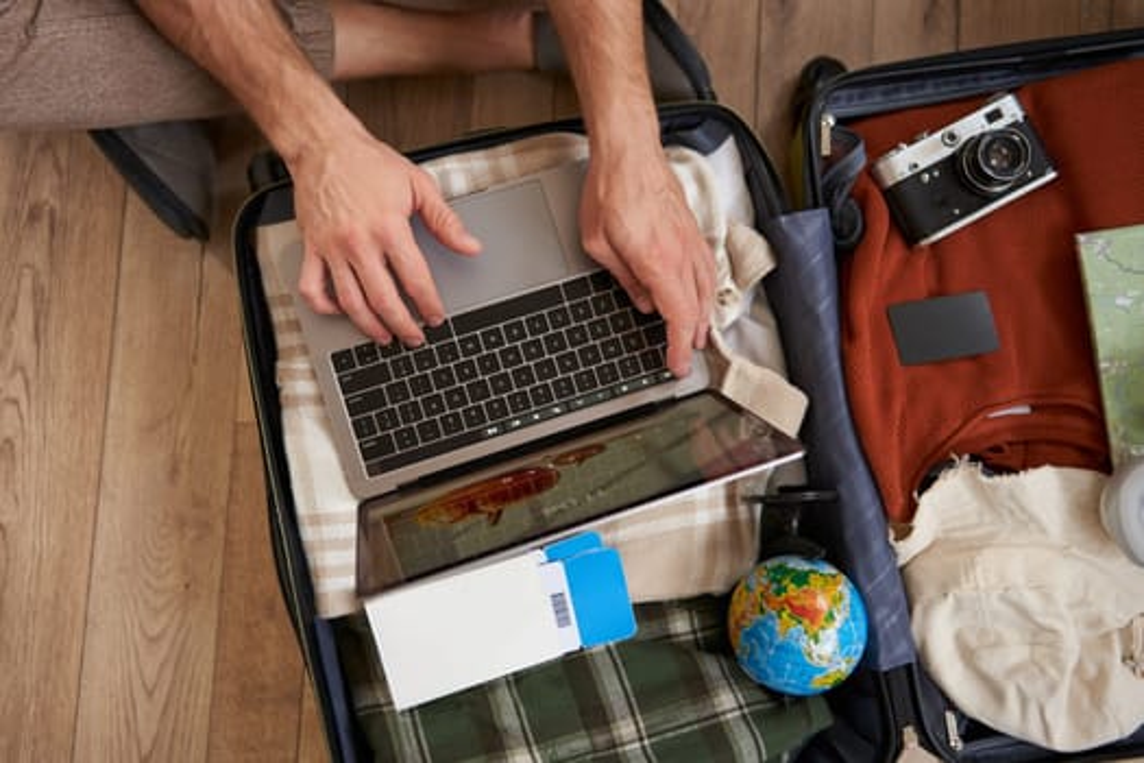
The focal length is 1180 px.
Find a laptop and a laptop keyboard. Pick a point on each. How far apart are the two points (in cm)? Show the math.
Laptop: at (517, 397), depth ≈ 90.8 cm
Laptop keyboard: at (497, 371), depth ≈ 90.7 cm
Gap in the image plane ≈ 2.5 cm
Depth gap = 90.8 − 90.7 = 0.1 cm
Total distance = √(gap in the image plane² + depth gap²) = √(2.5² + 0.1²) = 2.5 cm
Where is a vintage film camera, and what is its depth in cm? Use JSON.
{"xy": [964, 171], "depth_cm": 98.4}
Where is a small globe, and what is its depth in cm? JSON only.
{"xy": [796, 624], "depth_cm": 89.5}
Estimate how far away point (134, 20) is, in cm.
94.4
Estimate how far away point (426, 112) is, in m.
1.20
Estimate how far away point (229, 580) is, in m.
1.16
